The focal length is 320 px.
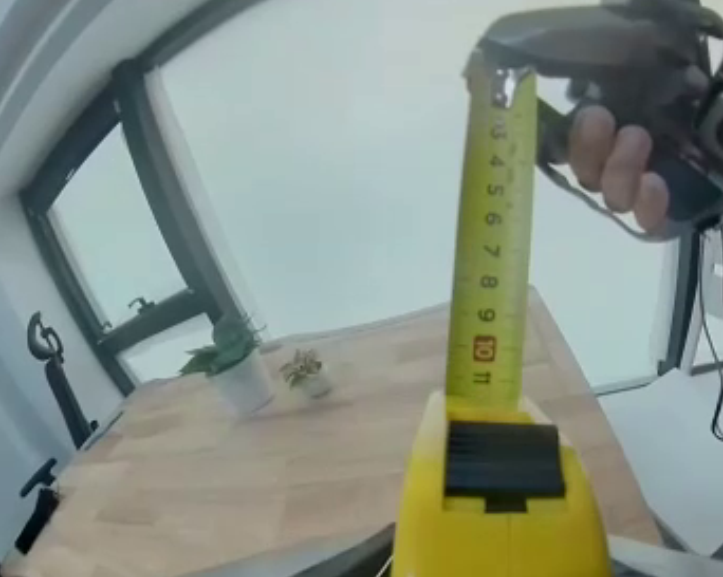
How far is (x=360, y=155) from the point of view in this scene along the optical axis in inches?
40.18

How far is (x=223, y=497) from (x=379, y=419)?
25.2 cm

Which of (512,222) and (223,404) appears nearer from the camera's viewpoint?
(512,222)

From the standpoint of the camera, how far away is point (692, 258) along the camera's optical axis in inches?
28.19

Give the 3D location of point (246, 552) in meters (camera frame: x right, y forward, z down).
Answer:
(-0.152, 0.290, 0.280)

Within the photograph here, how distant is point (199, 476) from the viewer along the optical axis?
464mm

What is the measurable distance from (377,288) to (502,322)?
41.40 inches

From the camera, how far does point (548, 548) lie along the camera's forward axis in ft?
0.16

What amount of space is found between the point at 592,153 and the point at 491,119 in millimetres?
42

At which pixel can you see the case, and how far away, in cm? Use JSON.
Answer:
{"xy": [502, 559], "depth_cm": 4.9}

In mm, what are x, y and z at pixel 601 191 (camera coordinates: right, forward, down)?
(98, 114, -48)

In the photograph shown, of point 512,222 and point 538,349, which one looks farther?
point 538,349

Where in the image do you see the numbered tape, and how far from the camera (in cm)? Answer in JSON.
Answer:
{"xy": [491, 242], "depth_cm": 10.9}

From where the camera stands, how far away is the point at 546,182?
0.88m

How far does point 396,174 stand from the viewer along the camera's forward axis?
3.312 feet

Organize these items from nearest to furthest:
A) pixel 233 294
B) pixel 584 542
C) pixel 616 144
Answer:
1. pixel 584 542
2. pixel 616 144
3. pixel 233 294

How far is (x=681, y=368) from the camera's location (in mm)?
567

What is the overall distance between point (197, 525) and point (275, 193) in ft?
3.26

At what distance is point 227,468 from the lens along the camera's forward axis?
0.46 metres
